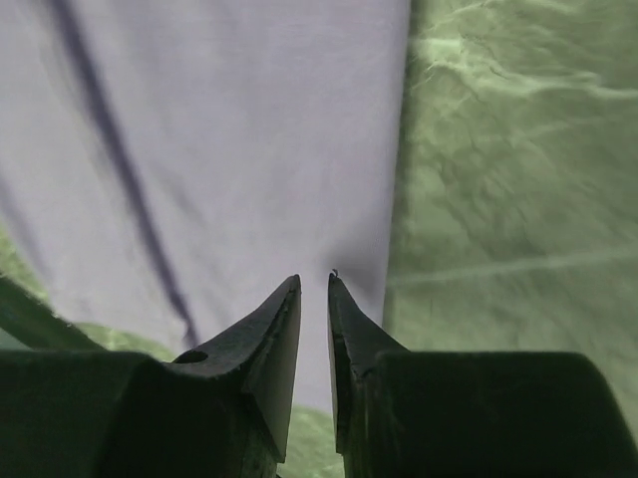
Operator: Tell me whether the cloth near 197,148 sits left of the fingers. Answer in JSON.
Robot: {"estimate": true}
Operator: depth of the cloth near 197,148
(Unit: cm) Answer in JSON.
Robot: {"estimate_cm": 15.5}
